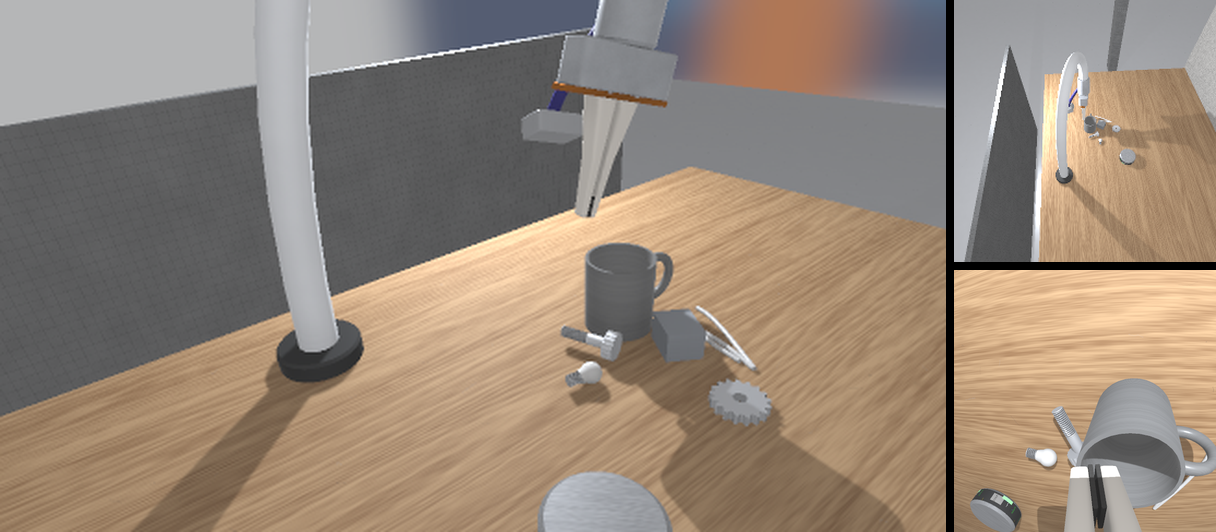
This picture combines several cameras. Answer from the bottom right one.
Question: What's the left-right and up-down distance between where the gripper is pointing and the can seen at [995, 510] in cm? Return JSON. Use signs: + is left and down.
Answer: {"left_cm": 11.8, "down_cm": 20.9}

Question: Camera view: the bulb seen at [1042, 456] left or right of the gripper? Return JSON.
Answer: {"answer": "left"}

Question: What advance is still needed to bring the fingertips level with the bolt seen at [1068, 434] in cm? Return JSON.
Answer: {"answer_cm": 10.8}

Question: Before grasping the mug seen at [1139, 453], should you move the gripper right? Return JSON.
Answer: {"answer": true}

Question: How far should the hand move laterally to line up with the bolt seen at [1068, 434] in cm? Return JSON. Count left as positive.
Answer: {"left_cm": 0.9}

